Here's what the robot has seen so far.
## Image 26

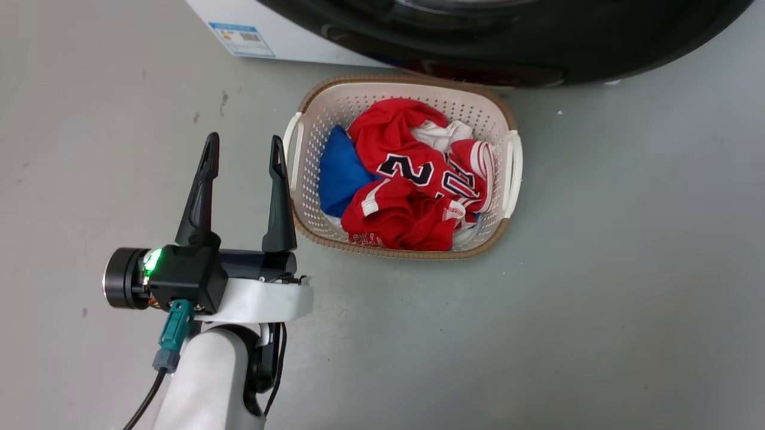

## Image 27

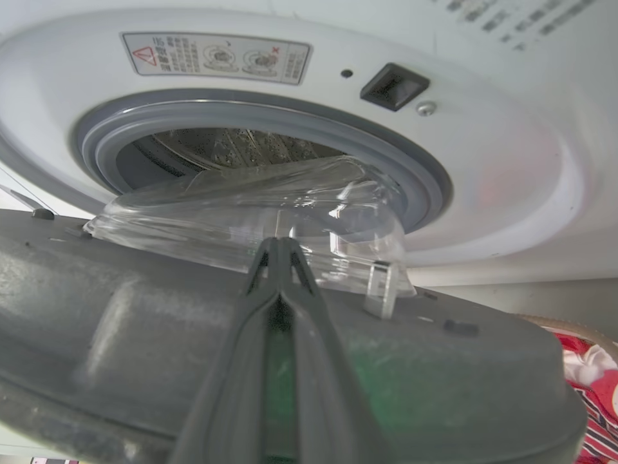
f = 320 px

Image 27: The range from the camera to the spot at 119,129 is 8.0 inches.
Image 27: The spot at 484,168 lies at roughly 8.6 inches from the camera.
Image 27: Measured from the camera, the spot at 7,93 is 6.4 inches away.
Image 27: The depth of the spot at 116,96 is 6.8 inches.
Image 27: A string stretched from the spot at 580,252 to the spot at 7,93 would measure 18.7 inches.
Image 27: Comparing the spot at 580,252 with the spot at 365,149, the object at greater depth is the spot at 580,252.
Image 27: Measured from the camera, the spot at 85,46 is 5.3 inches away.
